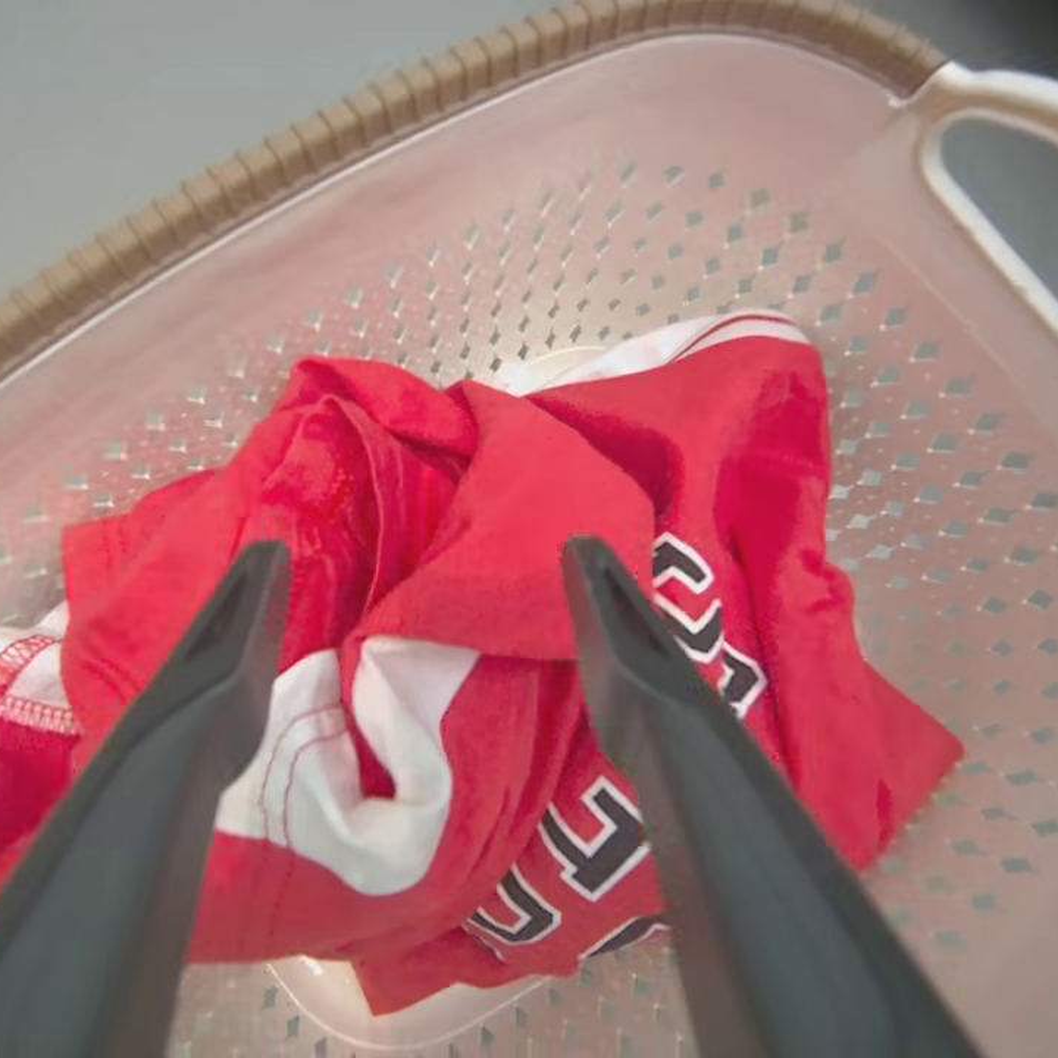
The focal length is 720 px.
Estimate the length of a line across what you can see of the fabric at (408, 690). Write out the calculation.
Actual span: about 17.6 cm
Endpoints: (340, 363), (469, 983)
Apparent span = sqrt((469 - 340)^2 + (983 - 363)^2) = 633 px
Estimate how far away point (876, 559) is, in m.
0.23
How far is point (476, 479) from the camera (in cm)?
16.6
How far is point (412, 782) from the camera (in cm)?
13.5
